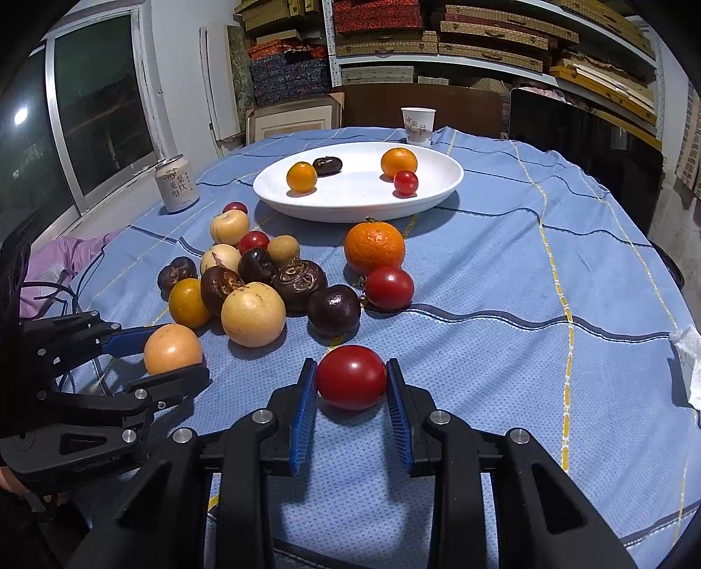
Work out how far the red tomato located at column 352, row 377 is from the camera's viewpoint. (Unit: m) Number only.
0.106
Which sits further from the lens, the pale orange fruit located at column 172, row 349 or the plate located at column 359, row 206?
plate
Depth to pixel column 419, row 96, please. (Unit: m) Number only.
1.030
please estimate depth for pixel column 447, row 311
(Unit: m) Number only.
0.172
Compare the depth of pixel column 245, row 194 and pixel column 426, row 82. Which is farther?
pixel column 426, row 82
